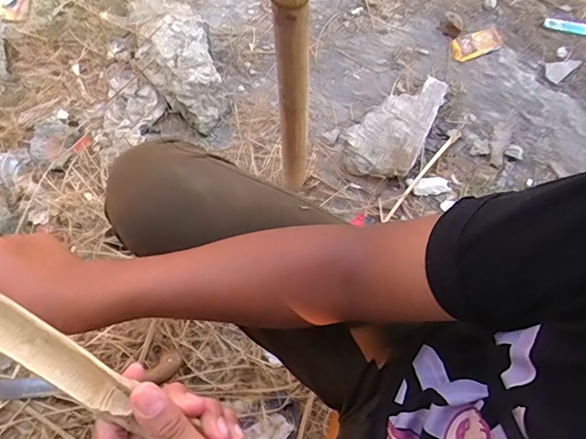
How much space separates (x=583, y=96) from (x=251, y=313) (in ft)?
3.036

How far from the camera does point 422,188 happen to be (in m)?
0.911

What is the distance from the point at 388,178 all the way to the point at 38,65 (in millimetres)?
804

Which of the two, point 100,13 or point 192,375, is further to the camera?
point 100,13

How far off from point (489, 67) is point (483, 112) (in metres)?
0.109

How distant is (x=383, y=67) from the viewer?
1.040 metres

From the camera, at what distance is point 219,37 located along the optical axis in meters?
1.081

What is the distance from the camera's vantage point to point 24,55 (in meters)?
1.046

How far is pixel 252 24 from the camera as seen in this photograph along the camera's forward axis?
1108 mm

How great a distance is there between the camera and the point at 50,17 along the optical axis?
1.084 m

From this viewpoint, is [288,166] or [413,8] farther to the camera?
[413,8]

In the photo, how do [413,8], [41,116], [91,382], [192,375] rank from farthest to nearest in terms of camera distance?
[413,8] > [41,116] > [192,375] > [91,382]

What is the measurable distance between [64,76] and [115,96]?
140 mm

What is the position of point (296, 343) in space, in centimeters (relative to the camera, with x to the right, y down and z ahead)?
(0.3, 11.8, 44.6)

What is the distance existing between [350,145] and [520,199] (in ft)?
2.056

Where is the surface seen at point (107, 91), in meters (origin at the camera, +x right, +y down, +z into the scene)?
(-0.408, -0.280, 1.026)

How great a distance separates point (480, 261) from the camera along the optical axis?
27.2 centimetres

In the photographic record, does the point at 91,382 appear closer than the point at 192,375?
Yes

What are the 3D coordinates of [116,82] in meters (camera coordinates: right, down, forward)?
(-0.386, -0.299, 1.024)

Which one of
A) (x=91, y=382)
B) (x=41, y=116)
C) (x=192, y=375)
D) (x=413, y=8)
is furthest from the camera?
(x=413, y=8)

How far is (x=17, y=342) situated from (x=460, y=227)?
26.9 centimetres

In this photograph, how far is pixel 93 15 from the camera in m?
1.087

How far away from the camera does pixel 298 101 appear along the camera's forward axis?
2.174 ft
